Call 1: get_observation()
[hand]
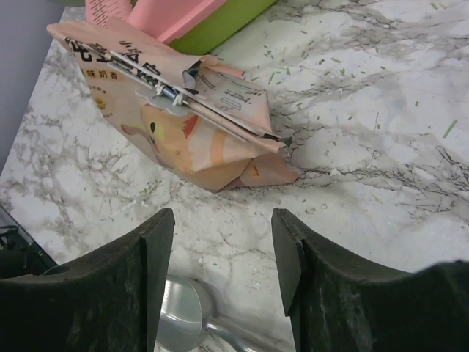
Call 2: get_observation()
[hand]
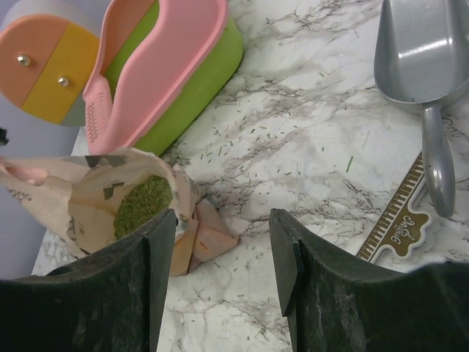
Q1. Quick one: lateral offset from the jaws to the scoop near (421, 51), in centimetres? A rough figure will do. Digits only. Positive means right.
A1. +20

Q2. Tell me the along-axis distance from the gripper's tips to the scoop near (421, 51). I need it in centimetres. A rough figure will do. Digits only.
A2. 20

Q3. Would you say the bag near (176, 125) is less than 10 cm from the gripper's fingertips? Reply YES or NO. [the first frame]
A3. NO.

